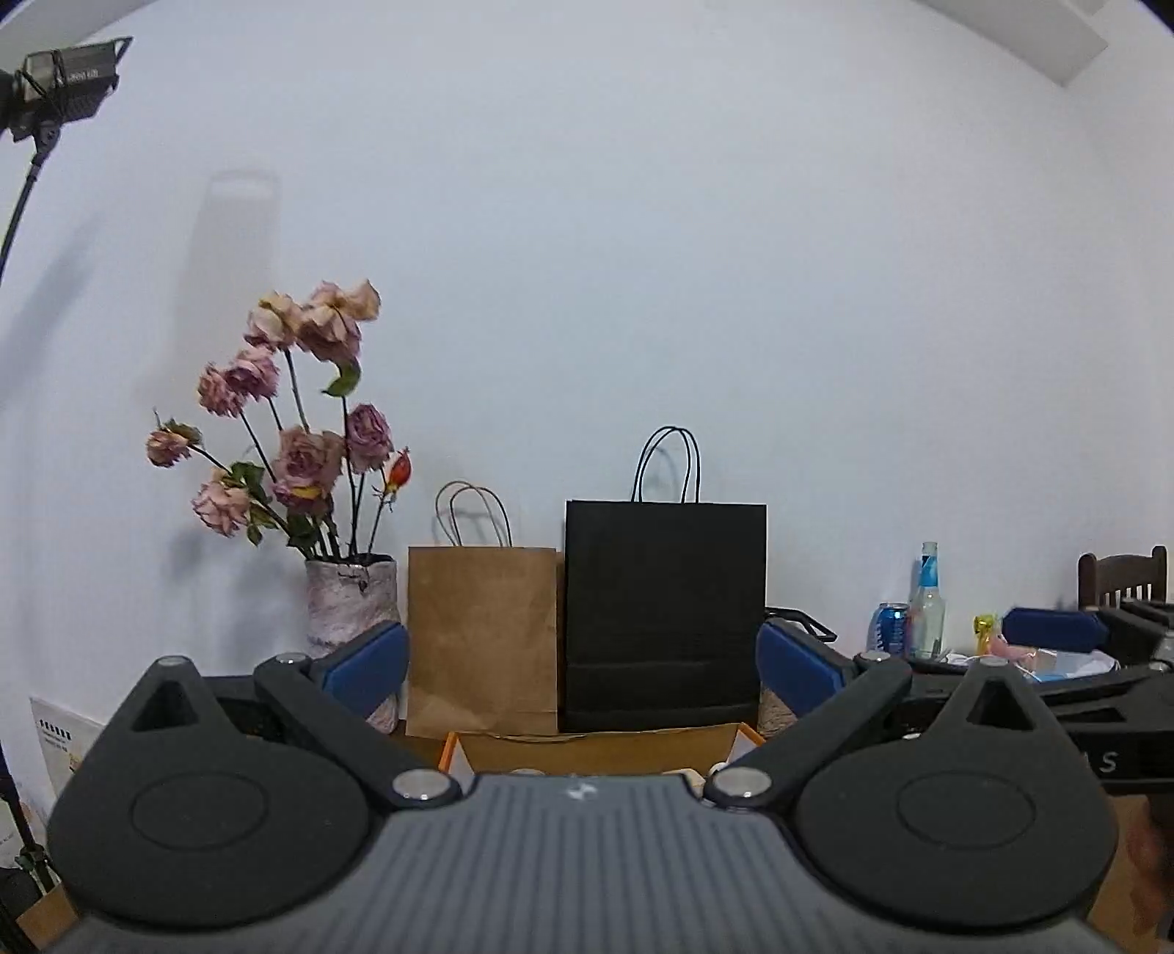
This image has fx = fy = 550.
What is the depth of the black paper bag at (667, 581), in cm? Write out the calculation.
Actual size ~ 25.4 cm
Edge pixels: (565, 578), (765, 584)
Size in pixels = sqrt((765 - 565)**2 + (584 - 578)**2) = 200 px
Depth = focal length * actual size / size in pixels = 550 * 25.4 / 200 = 69.8 cm
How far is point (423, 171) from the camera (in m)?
0.773
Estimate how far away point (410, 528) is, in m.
0.755
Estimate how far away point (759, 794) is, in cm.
5.7
